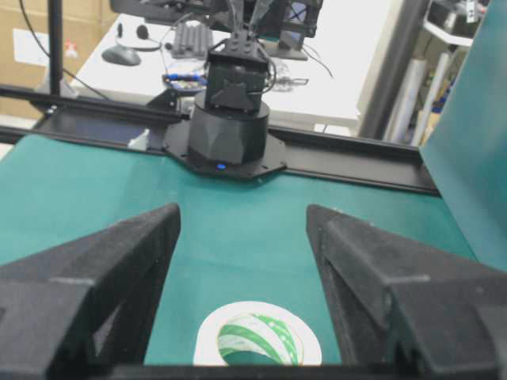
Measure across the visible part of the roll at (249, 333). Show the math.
Physical size ≈ 10.6 cm
Endpoints: (197, 333), (313, 333)
Size in the image = 313 - 197 = 116 px
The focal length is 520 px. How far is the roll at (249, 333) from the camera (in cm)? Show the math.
Distance = focal length · physical size / size in the image = 520 · 10.6 / 116 = 47.5 cm
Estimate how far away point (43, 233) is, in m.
0.619
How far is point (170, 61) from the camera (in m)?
1.350
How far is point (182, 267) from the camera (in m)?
0.607
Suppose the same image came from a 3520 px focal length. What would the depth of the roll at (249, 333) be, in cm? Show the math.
Distance = focal length · physical size / size in the image = 3520 · 10.6 / 116 = 321.7 cm
